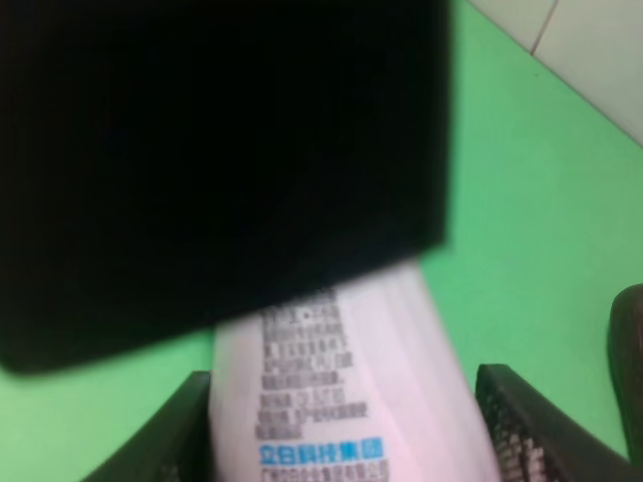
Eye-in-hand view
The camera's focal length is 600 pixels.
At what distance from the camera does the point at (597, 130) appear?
433 millimeters.
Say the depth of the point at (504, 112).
430 millimeters.
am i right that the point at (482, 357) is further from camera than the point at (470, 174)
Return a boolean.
False
